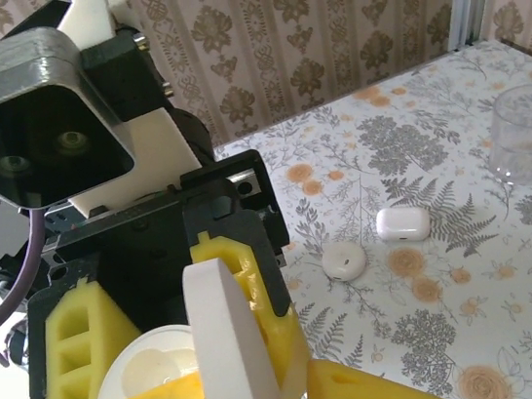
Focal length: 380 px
Q1. If you cut the photo in half but wanted to keep the cup, which half would you throw away, right or left?
A1. left

Q2. If the goal is to get the cup farther from the photo's vertical midline, should I tap its left or right side?
A2. left

